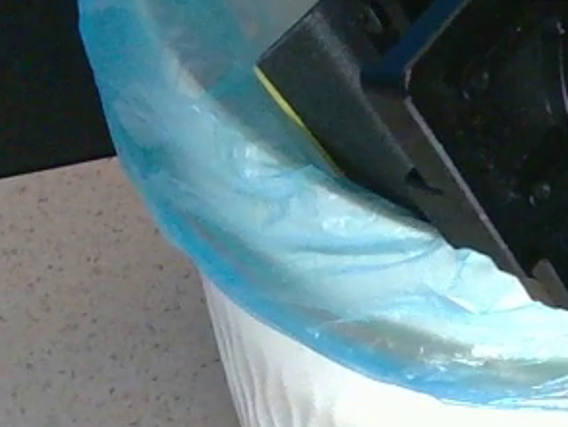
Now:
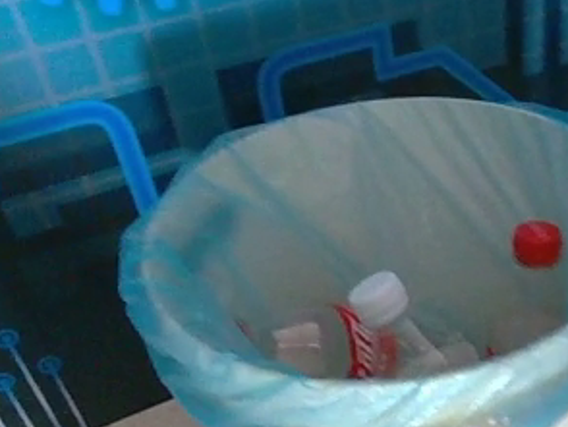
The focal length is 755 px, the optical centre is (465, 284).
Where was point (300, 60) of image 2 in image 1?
out of view
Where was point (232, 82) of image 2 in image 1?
out of view
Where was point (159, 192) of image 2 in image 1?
out of view
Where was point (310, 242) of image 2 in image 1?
out of view
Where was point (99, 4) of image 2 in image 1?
out of view
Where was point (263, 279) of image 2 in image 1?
[291, 24]
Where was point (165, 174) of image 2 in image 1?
out of view
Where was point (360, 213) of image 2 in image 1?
out of view
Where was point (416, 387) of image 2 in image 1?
out of view
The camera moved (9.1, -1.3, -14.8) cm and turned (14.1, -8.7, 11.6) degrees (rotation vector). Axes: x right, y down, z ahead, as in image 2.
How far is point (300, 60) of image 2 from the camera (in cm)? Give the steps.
Same point in image 1: out of view, so can't triangulate
Estimated depth ≈ 60.3 cm
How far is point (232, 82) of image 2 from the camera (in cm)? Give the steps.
Same point in image 1: out of view, so can't triangulate
Estimated depth ≈ 58.4 cm
